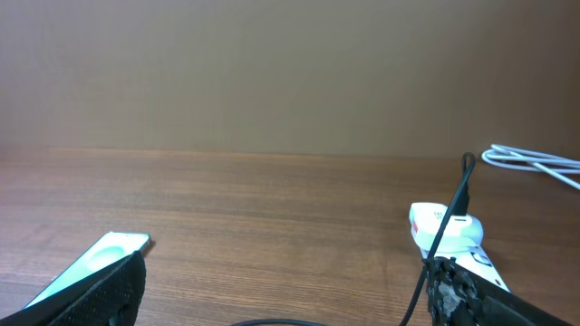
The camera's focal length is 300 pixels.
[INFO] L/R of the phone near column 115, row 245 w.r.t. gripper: left
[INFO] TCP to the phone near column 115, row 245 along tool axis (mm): 220
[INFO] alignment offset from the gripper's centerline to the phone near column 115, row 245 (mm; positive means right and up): -220, -180
